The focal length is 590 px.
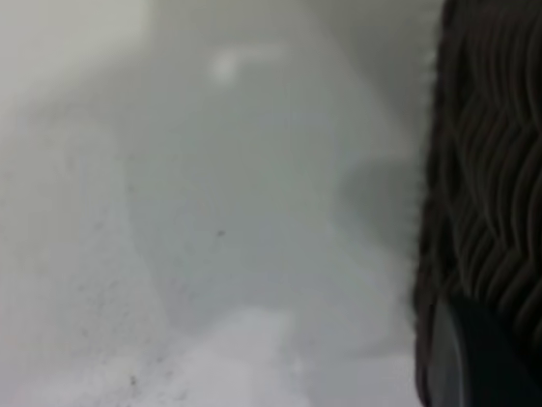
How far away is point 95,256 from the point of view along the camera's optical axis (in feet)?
0.557

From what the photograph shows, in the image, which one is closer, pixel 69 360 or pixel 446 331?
pixel 446 331

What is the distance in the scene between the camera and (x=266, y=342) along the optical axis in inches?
7.54

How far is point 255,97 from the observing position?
16.5cm

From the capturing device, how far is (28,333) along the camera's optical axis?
0.173 m

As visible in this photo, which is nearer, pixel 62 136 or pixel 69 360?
pixel 62 136

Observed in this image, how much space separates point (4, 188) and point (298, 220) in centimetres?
8.2

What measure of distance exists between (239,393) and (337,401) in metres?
0.035

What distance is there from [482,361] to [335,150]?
90 millimetres

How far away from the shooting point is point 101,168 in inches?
6.39

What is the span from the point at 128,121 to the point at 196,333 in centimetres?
6.9

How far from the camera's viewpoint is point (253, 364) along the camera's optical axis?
0.633ft

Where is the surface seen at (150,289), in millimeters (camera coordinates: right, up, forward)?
(-36, -26, 177)

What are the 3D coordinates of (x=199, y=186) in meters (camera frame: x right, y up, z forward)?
(-0.021, 0.005, 0.170)

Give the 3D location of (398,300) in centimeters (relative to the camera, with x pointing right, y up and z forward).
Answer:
(4.2, -3.2, 19.7)

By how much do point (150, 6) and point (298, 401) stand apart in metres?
0.134

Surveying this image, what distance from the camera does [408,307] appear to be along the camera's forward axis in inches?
7.83

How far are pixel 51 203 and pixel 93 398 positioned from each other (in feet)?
0.211

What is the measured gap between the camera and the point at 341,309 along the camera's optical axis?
19.4 centimetres

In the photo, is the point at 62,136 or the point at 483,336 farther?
the point at 62,136

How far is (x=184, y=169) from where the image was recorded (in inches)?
6.59

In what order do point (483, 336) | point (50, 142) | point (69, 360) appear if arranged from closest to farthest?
point (483, 336), point (50, 142), point (69, 360)

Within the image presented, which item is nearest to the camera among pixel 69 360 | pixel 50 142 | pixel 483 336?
pixel 483 336
